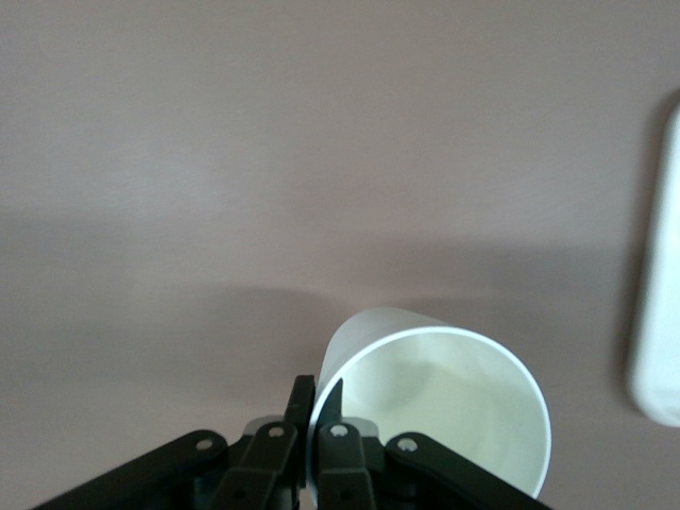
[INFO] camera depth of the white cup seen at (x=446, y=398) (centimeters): 20.0
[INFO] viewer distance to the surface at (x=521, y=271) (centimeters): 26.5
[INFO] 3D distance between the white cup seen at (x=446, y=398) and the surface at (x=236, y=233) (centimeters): 15.5
